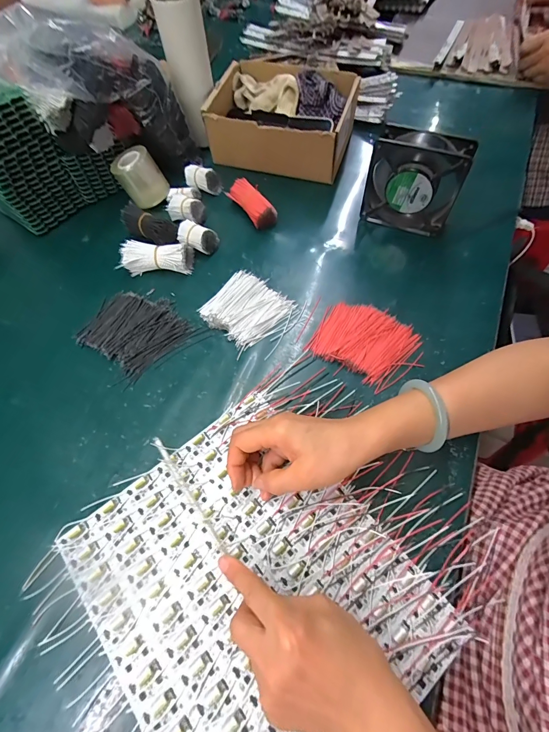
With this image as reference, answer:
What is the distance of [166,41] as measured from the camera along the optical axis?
48.7 cm

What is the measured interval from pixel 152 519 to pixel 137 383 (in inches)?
6.08

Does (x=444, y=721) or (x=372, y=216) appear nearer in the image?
(x=444, y=721)

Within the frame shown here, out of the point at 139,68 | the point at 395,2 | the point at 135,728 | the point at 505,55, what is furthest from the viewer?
the point at 395,2

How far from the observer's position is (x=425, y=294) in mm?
462

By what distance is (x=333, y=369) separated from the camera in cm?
41.2

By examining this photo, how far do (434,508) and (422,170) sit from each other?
0.40 metres

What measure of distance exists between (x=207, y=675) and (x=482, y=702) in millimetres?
247

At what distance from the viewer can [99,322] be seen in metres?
0.44

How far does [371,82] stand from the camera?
0.62 metres

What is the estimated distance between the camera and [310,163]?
542 mm

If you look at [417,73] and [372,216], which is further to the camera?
[417,73]

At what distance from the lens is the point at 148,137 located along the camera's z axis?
0.53m

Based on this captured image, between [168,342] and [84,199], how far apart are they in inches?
11.99

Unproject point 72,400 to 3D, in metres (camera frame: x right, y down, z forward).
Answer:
(-0.233, 0.040, 0.400)

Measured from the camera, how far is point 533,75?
2.235ft

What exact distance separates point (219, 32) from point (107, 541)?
1.07 meters

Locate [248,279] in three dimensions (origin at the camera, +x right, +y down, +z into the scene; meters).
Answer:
(-0.036, -0.117, 0.469)

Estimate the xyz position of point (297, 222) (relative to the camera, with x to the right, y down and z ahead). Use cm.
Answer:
(3.5, -21.9, 52.9)

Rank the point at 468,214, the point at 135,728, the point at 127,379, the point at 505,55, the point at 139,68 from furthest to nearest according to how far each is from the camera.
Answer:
the point at 505,55 > the point at 468,214 > the point at 139,68 > the point at 127,379 > the point at 135,728

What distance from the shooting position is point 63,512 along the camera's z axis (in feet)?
1.12

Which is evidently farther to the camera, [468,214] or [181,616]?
[468,214]

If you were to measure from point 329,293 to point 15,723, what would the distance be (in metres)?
0.51
